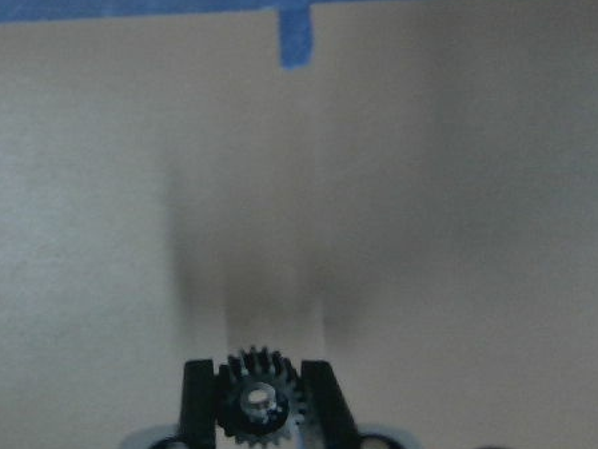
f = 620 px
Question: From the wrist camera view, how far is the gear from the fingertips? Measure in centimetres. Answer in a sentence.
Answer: Distance from the claw tips to the gear is estimated at 1.6 cm.

